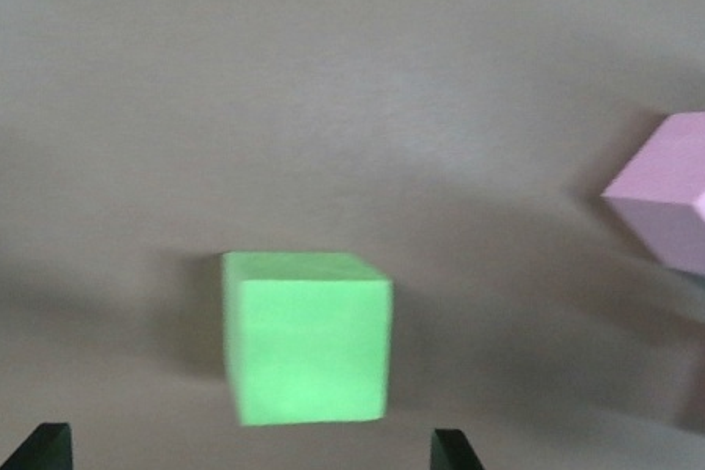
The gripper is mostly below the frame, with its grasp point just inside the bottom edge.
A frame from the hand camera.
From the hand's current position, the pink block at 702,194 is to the right.
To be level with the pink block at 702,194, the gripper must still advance 0.112 m.
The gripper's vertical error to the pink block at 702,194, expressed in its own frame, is 0.068 m up.
